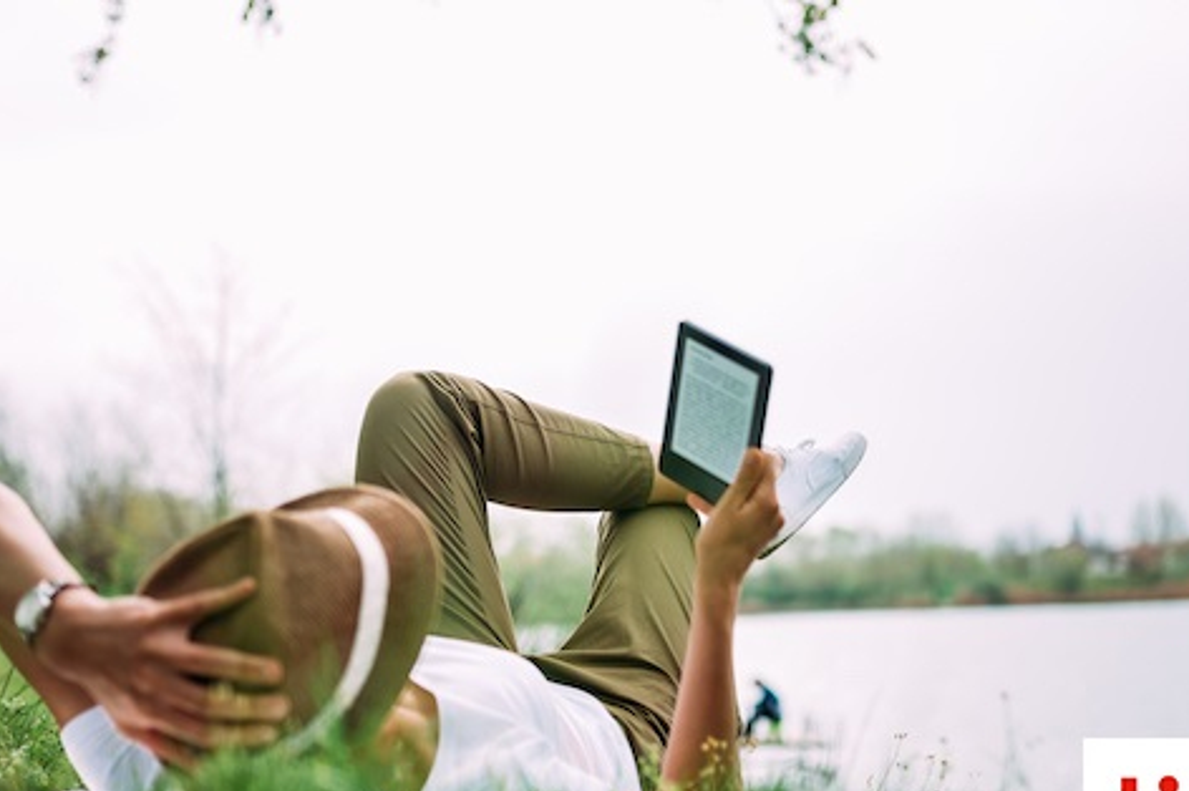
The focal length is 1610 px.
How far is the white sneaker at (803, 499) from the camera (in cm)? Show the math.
Opposite edges: (867, 447), (758, 556)
Real size across the line of sight ≈ 29.2 cm
Apparent size = √((867 − 758)² + (556 − 447)²) = 154 px
Distance = focal length × real size ÷ apparent size = 1610 × 29.2 ÷ 154 = 305.3 cm
